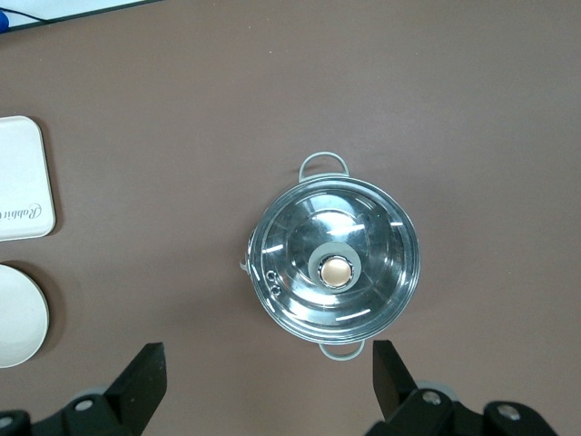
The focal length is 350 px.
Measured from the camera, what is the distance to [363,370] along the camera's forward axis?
651mm

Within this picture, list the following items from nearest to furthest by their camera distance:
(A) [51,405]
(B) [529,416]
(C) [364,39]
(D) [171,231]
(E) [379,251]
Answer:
(B) [529,416] → (E) [379,251] → (C) [364,39] → (D) [171,231] → (A) [51,405]

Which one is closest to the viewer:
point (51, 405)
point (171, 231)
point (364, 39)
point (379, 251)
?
point (379, 251)

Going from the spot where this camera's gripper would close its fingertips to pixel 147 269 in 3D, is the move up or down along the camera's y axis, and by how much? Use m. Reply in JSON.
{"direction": "down", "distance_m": 0.033}

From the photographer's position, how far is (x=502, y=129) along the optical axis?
1.963ft

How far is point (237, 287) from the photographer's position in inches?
25.53

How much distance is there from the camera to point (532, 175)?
603 millimetres

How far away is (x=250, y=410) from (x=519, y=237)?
58.9 cm

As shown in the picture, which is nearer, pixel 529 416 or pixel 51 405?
pixel 529 416

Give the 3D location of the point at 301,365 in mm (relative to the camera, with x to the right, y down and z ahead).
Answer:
(17, 274, 656)

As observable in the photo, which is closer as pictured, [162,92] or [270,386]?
[162,92]

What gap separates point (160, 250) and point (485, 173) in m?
0.60

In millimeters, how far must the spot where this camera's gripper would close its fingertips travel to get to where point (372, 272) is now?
412

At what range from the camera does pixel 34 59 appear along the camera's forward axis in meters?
0.62

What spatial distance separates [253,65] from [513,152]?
1.552 feet

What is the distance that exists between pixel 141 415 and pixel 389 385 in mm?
89

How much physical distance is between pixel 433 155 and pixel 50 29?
71.3 cm

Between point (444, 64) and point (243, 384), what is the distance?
68.1 cm

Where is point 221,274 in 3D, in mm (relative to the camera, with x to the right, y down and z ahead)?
(-132, 102, 648)

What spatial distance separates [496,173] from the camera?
0.61 meters

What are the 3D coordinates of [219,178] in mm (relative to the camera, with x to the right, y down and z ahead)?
(-132, -73, 630)

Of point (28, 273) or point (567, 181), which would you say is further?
point (28, 273)

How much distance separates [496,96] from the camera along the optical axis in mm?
594

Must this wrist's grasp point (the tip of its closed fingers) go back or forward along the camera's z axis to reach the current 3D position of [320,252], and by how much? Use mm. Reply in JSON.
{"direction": "forward", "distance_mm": 306}

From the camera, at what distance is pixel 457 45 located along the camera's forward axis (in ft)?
1.93

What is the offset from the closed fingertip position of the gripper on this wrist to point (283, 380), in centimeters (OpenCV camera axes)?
(-0.6, 24.4, 49.7)

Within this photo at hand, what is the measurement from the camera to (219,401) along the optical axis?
0.67m
